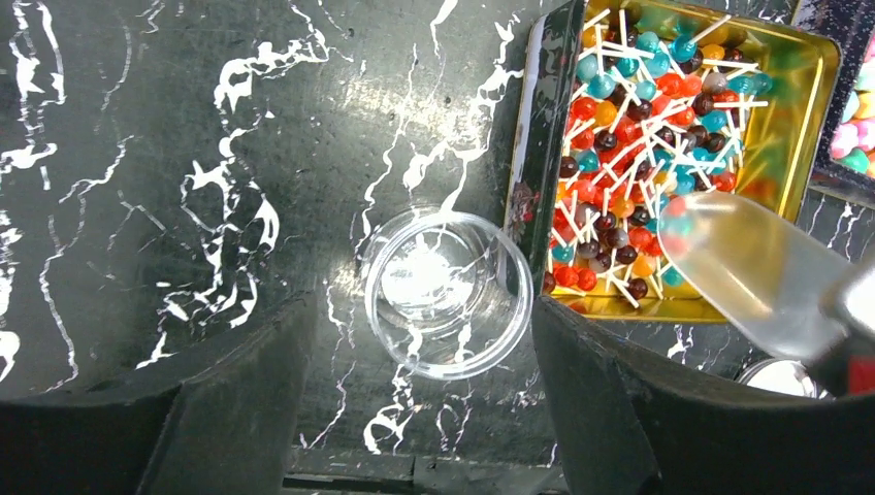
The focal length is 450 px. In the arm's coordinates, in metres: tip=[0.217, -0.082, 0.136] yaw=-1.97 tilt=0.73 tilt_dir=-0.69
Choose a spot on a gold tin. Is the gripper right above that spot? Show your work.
Gold tin: pixel (797, 57)
Where the gripper would land: (373, 246)
Error right in the image ~ 0.250 m
Error up in the image ~ 0.113 m
Image right, in the arm's axes = (cos(yaw), sin(yaw)) = (cos(-1.97), sin(-1.97)) = (-0.389, -0.921)
Image up, in the arm's axes = (-sin(yaw), cos(yaw)) = (0.921, -0.389)
Move = error right * image right + error up * image up = 0.250 * (-0.389, -0.921) + 0.113 * (0.921, -0.389) = (0.007, -0.274) m
New position = tip + move = (0.217, -0.082) + (0.007, -0.274) = (0.224, -0.356) m
Distance to move = sqrt(0.007**2 + (-0.274)**2) = 0.274 m
Lined up (within 0.02 m)? 0.274 >= 0.02, so no
